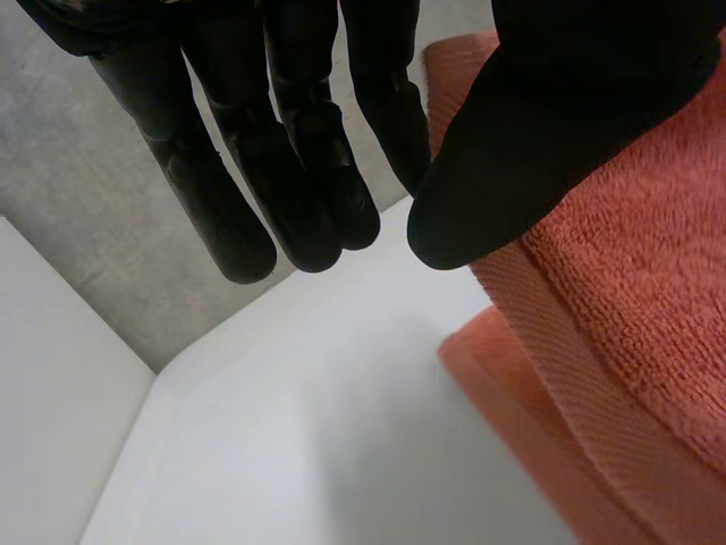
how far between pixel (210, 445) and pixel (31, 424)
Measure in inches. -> 6.3
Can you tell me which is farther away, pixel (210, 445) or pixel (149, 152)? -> pixel (149, 152)
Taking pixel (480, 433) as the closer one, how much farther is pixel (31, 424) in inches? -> 6.6
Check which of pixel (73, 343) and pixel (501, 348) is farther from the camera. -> pixel (73, 343)
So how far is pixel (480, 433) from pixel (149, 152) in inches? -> 19.0
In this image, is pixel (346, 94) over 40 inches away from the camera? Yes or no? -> No
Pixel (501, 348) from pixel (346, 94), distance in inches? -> 16.4
